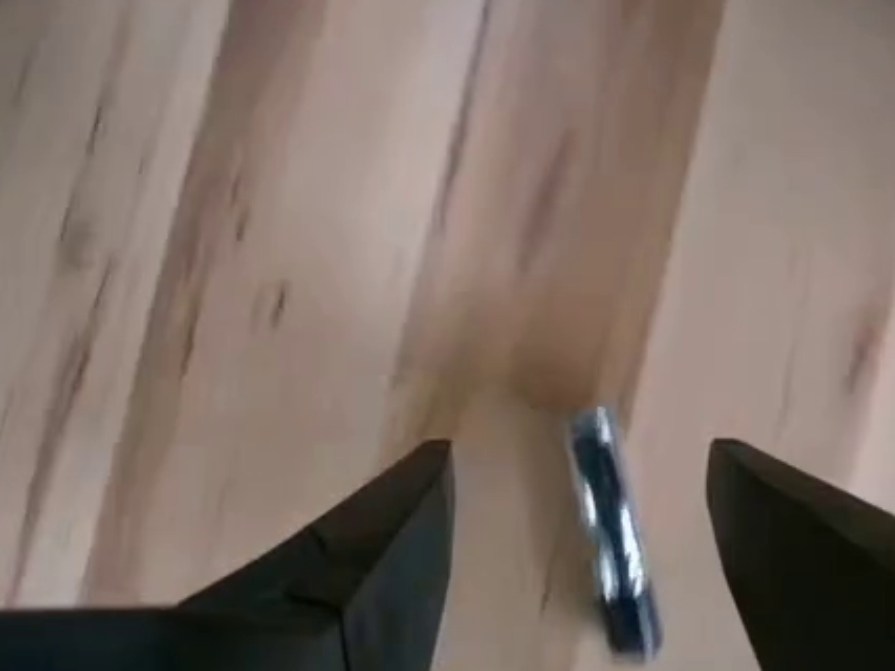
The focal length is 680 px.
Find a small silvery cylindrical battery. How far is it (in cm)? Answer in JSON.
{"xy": [610, 533], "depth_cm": 12.1}
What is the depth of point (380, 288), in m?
0.12
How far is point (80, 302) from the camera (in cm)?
12.1
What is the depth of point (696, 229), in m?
0.13
